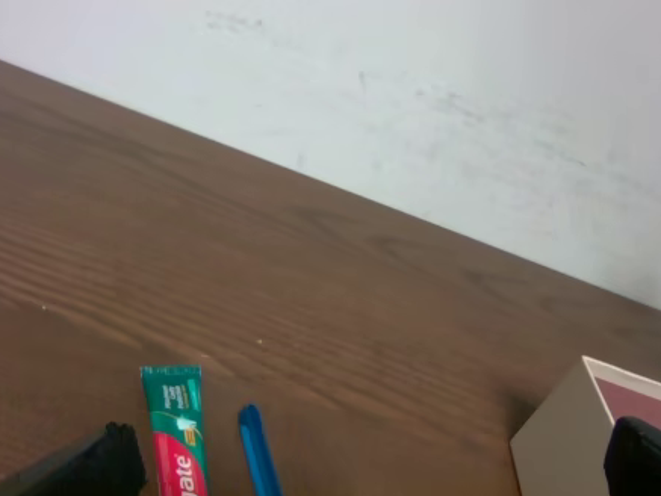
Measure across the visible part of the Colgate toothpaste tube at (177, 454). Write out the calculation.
Physical size ≈ 2.2 cm
Edge pixels: (155, 456), (202, 452)
Size in the image = √((202 - 155)² + (456 - 452)²) = 47 px
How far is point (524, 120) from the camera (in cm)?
56.4
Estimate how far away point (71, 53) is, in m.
0.55
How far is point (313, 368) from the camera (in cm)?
35.1
